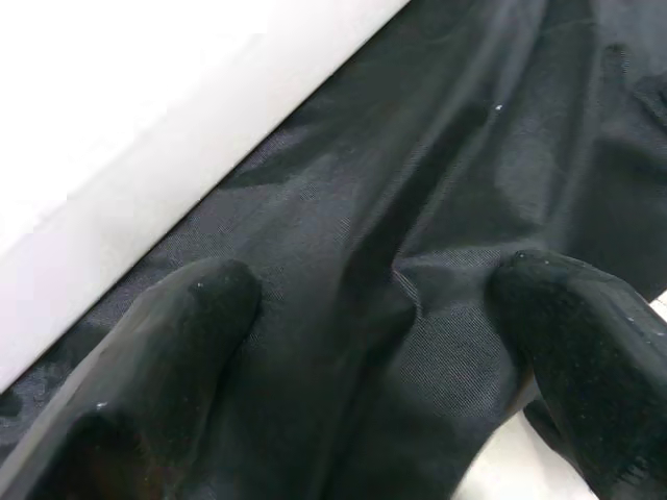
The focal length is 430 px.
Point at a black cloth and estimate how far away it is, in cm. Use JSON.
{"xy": [492, 129], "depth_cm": 12.7}
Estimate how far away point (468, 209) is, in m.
0.116
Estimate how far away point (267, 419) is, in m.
0.092
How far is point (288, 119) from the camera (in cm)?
12.9
